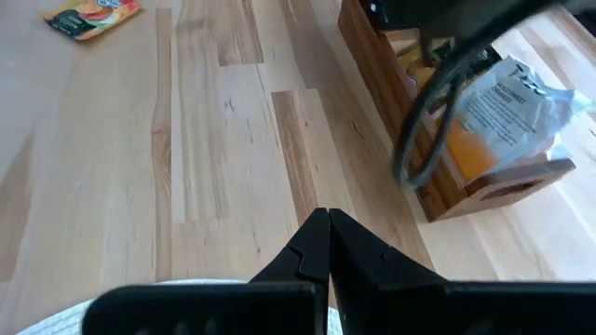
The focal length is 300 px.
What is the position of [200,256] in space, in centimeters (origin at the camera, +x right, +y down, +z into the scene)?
(-6.9, 5.9, 20.3)

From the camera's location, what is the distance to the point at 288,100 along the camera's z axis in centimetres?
27.7

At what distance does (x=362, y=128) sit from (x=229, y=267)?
0.16 meters

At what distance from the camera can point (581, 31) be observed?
1.218 ft

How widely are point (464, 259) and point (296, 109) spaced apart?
180 mm

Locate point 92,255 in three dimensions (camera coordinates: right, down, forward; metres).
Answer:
(-0.139, 0.057, 0.197)

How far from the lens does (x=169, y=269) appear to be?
19.7cm

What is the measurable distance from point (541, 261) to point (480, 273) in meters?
0.05

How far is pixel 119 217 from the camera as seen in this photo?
0.691 feet

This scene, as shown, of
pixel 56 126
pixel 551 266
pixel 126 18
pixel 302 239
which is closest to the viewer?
pixel 302 239

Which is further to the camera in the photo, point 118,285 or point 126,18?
point 126,18

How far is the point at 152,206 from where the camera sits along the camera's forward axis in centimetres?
21.7

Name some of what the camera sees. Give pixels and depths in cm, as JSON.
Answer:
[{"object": "white-and-orange packet", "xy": [508, 106], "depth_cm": 20.2}]

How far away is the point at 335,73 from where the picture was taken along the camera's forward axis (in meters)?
0.30

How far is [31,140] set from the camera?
9.22 inches

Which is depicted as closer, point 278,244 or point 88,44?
point 278,244

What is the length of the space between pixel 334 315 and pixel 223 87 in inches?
8.31

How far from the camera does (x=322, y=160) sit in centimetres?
24.9
